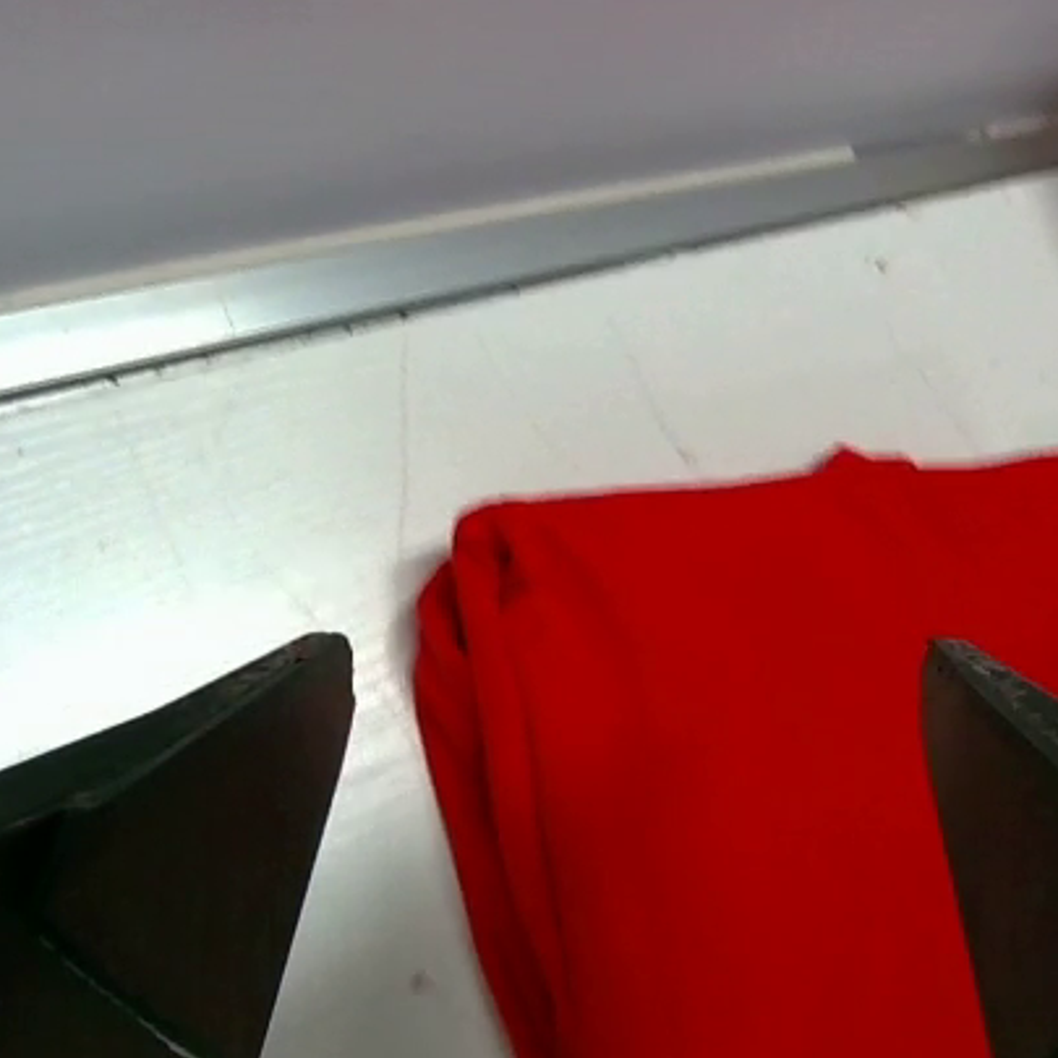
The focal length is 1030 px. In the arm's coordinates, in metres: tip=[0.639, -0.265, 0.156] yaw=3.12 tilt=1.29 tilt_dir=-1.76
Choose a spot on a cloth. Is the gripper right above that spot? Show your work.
Cloth: at (667, 680)
Going straight down, the gripper lands at: (376, 775)
Gap right in the picture ≈ 0.070 m
Gap up in the picture ≈ 0.029 m
Picture right, in the arm's axes = (cos(yaw), sin(yaw)) = (cos(3.12), sin(3.12)) = (-1.000, 0.022)
Picture up, in the arm's axes = (-sin(yaw), cos(yaw)) = (-0.022, -1.000)
Move = gap right × picture right + gap up × picture up = 0.070 × (-1.000, 0.022) + 0.029 × (-0.022, -1.000) = (-0.071, -0.027) m
Target = tip + move = (0.639, -0.265) + (-0.071, -0.027) = (0.568, -0.292) m
Length of the move = √((-0.071)² + (-0.027)²) = 0.076 m
Lined up (within 0.02 m)? 0.076 ≥ 0.02, so no
